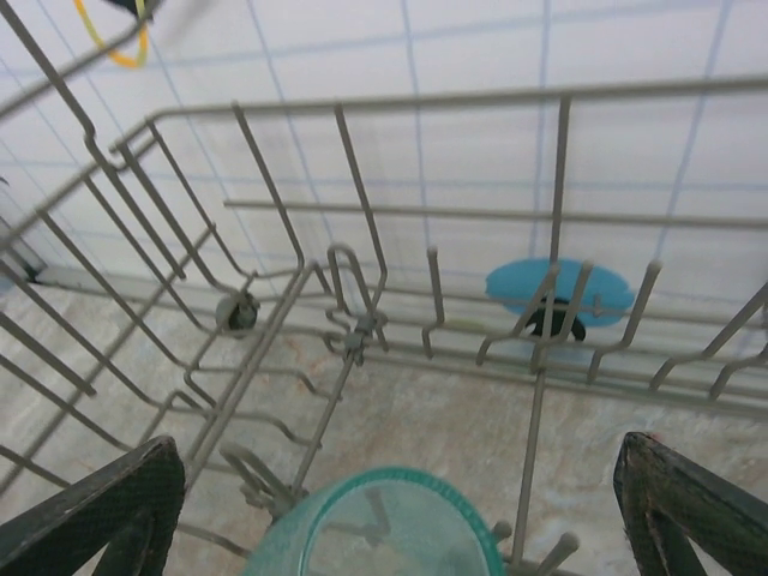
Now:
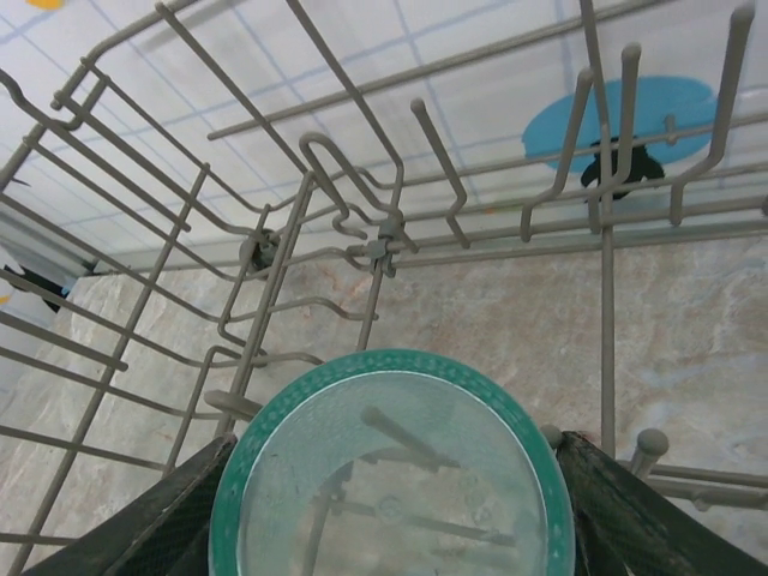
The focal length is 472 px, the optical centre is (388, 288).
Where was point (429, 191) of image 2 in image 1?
[401, 298]
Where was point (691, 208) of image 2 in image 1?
[603, 370]
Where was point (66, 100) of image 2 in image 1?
[122, 146]
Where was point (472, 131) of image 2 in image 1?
[449, 262]
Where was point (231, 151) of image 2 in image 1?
[234, 216]
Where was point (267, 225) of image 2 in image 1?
[250, 289]
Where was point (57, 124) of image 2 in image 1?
[109, 165]
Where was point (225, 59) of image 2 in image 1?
[264, 150]
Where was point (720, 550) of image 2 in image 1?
on the gripper
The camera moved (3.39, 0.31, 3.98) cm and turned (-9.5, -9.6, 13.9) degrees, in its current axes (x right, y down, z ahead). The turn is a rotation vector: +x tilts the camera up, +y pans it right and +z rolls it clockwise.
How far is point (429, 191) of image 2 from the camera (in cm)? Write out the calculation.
In image 1: (401, 298)
Lens distortion: small
Corrected for the turn = (401, 298) rotated by (9.5, 9.6, -13.9) degrees = (474, 206)
Parallax in x = 474 - 429 = 45 px
Pixels from centre = 474 - 388 = 86 px
Depth = (focal length * move right - pixels from centre * move ahead) / parallax = (472 * 3.39 - 86 * 3.98) / 45 = (1600.08 - 342.28) / 45 = 1257.8 / 45 = 28.0 cm
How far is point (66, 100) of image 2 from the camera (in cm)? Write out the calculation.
In image 1: (122, 146)
Lens distortion: small
Corrected for the turn = (122, 146) rotated by (9.5, 9.6, -13.9) degrees = (173, 131)
Parallax in x = 173 - 66 = 107 px
Pixels from centre = 173 - 388 = -215 px
Depth = (focal length * move right - pixels from centre * move ahead) / parallax = (472 * 3.39 - (-215) * 3.98) / 107 = (1600.08 - (-855.7)) / 107 = 2455.78 / 107 = 23.0 cm
